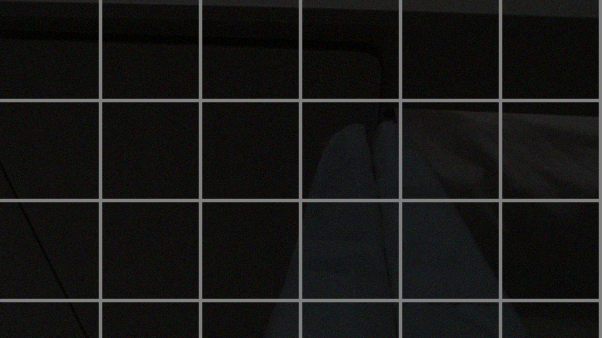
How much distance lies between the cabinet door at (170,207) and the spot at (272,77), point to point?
Approximately 8.6 inches
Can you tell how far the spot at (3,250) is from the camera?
Approximately 30.5 inches
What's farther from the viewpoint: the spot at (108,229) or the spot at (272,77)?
The spot at (108,229)
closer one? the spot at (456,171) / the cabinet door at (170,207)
The cabinet door at (170,207)
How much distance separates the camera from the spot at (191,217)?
Approximately 27.0 inches
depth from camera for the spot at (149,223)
Approximately 27.5 inches
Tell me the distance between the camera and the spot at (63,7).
Approximately 20.6 inches
